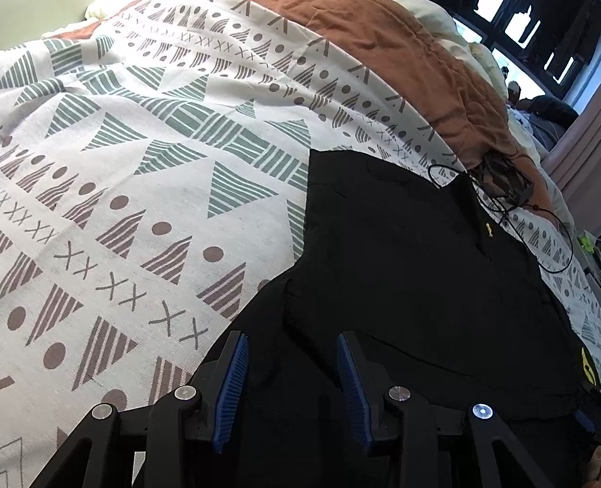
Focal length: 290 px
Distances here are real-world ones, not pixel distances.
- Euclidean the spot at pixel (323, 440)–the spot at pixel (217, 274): 13 cm.
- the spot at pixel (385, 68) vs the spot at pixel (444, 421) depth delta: 37 cm.
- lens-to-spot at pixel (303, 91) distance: 40 cm.
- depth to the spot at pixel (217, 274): 19 cm.
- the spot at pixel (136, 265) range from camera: 17 cm.
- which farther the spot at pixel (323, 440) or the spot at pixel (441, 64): The spot at pixel (441, 64).
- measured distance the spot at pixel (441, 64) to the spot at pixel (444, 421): 64 cm.
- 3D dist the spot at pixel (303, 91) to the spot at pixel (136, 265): 36 cm.
